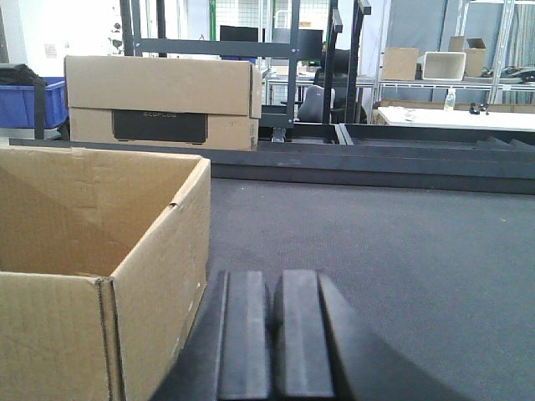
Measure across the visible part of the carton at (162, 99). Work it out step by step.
Real size ≈ 21.8 cm
Opposite edges: (161, 145), (164, 59)
Size in the image = √((164 − 161)² + (145 − 59)²) = 86 px
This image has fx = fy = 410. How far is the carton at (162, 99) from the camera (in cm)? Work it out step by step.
Distance = focal length × real size ÷ size in the image = 410 × 21.8 ÷ 86 = 103.9 cm
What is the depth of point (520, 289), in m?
0.623
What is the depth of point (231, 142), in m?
1.055
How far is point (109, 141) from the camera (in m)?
1.115
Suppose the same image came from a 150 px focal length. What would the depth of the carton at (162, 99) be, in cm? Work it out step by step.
Distance = focal length × real size ÷ size in the image = 150 × 21.8 ÷ 86 = 38.0 cm
